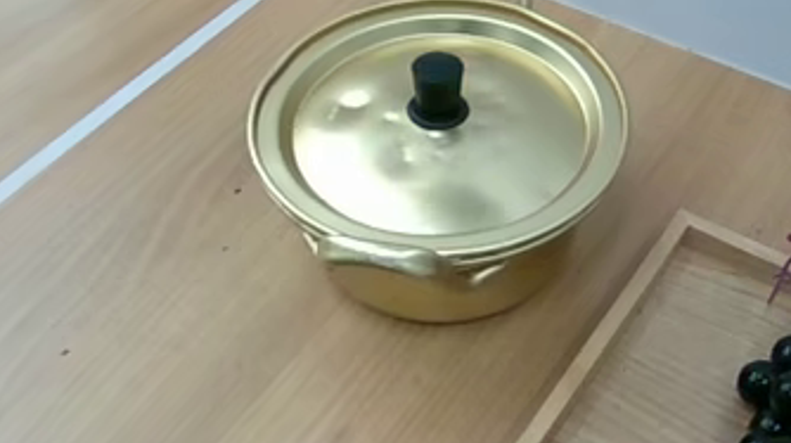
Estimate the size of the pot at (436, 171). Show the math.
True span ≈ 16.6 cm
Opposite edges: (355, 13), (548, 282)
Span in pixels = √((548 − 355)² + (282 − 13)²) = 331 px
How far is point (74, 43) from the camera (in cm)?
55.3
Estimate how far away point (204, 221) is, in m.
0.471
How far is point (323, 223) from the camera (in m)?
0.371
